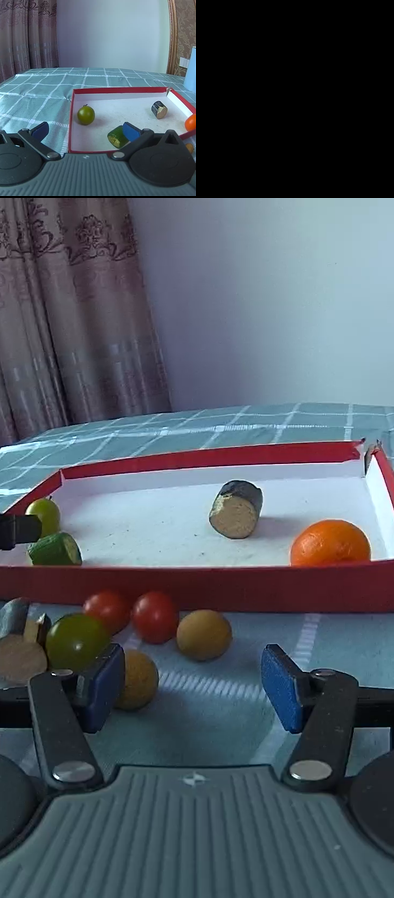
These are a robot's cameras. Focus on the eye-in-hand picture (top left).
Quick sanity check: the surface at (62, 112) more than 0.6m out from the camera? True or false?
False
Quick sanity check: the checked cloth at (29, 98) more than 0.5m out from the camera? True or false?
False
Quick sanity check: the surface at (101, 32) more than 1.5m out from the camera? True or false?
False
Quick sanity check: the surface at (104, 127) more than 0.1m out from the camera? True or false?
True
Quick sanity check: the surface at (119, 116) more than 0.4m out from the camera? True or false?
False
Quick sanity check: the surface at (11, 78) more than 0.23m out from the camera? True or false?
True
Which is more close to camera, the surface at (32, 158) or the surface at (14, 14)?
the surface at (32, 158)
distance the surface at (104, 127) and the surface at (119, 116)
Looks like 0.052m.
